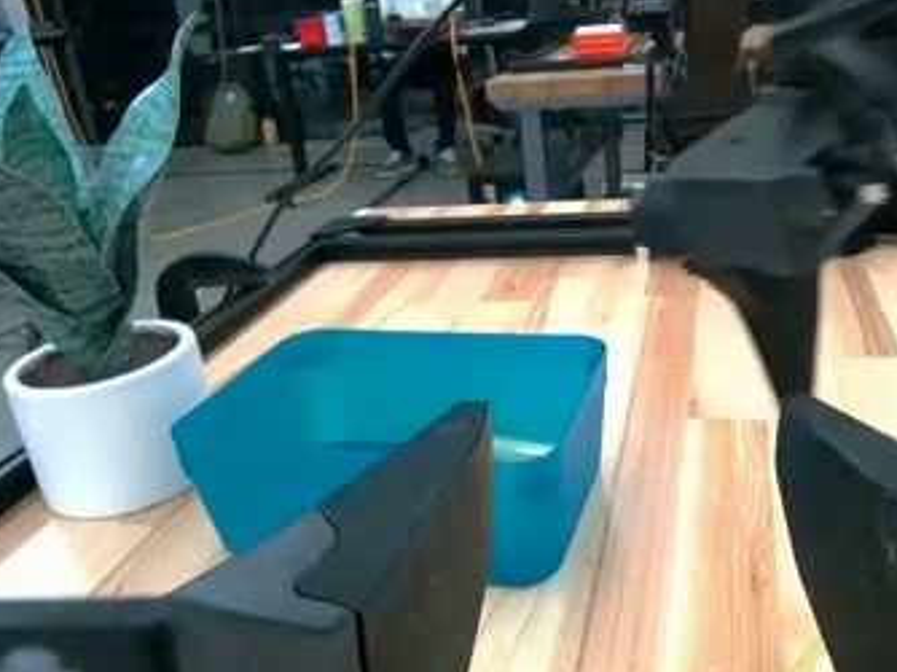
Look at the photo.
Prompt: Which side of the frame should the green plant at (49,213) be slid toward to align with the gripper?
Response: right

Prompt: Is the tool center point of the end effector to the right of the white pot at (95,428)?
Response: yes

Prompt: The direction from the white pot at (95,428) to the green plant at (49,213) in the image: down or up?
Response: up

